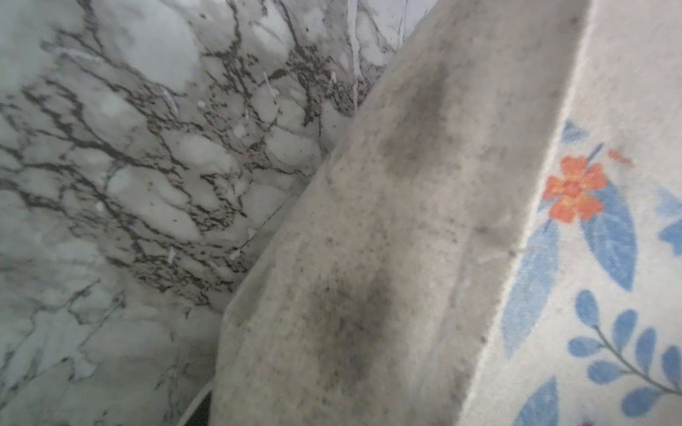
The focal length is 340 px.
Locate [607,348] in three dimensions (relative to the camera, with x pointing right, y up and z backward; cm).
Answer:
(9.8, -4.8, -13.8)

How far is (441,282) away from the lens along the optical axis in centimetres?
7.1

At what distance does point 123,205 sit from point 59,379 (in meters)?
0.046

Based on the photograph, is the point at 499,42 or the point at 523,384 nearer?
the point at 499,42

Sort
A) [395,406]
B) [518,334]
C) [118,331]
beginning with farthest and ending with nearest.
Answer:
1. [518,334]
2. [118,331]
3. [395,406]

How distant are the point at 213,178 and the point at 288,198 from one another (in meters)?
0.037

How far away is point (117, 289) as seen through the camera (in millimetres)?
90

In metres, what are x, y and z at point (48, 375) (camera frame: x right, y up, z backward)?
(-0.075, -0.039, -0.079)

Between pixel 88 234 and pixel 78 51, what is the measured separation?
43mm

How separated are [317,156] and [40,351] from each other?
11.3cm

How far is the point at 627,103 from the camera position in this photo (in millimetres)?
121

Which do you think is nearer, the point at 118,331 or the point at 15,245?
the point at 15,245

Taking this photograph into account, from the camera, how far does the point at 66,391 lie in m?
0.083

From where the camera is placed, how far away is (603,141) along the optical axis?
0.408 ft

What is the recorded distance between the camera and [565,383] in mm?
144

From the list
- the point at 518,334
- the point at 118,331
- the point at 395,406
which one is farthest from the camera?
the point at 518,334

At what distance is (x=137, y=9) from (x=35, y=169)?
4.7 cm

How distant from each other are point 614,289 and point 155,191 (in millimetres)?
161

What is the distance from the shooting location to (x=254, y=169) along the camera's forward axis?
125mm

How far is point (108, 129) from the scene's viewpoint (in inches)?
3.29

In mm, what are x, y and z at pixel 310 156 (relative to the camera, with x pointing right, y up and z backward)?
(-14, 23, -149)

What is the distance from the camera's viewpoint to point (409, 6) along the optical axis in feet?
0.656

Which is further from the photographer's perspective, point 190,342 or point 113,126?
point 190,342
